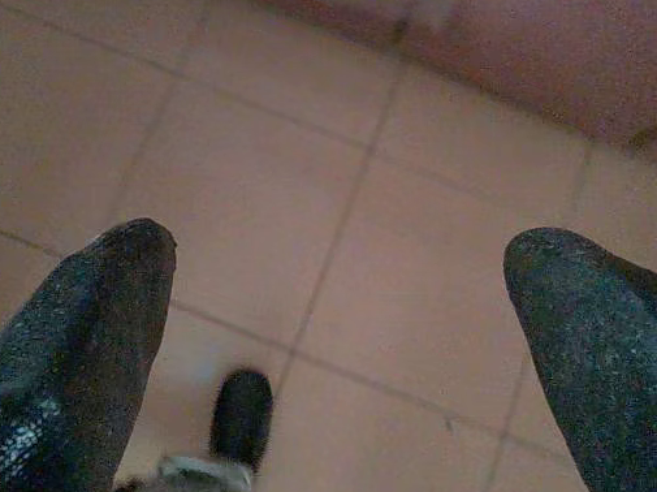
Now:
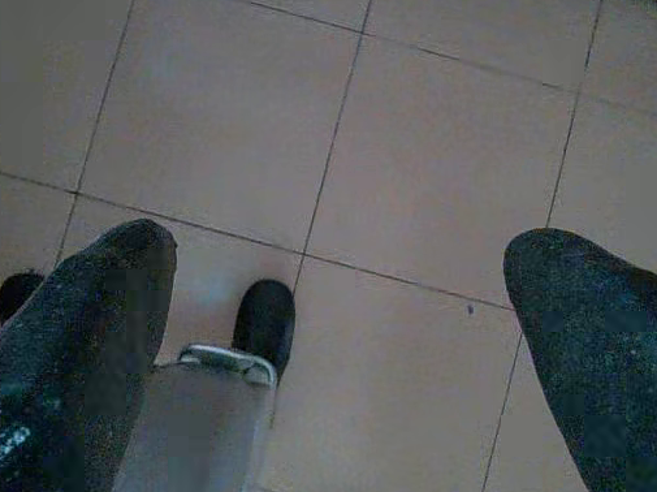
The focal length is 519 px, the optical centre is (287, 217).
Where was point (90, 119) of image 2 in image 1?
[108, 197]
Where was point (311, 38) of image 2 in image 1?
[323, 149]
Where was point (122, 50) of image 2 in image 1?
[148, 138]
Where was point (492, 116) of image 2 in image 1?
[484, 240]
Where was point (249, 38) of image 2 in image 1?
[265, 142]
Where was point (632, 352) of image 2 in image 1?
on the gripper
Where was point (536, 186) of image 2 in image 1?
hidden
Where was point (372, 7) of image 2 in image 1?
[382, 127]
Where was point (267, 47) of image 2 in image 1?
[281, 152]
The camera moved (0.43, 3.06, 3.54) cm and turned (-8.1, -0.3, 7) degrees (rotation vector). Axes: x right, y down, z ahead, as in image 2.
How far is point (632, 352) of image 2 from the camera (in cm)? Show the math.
Match in image 1: it moves with the camera, so can't triangulate
Estimated depth ≈ 6.6 cm
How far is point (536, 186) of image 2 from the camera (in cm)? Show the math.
Match in image 1: hidden, so can't triangulate
Estimated depth ≈ 69.3 cm
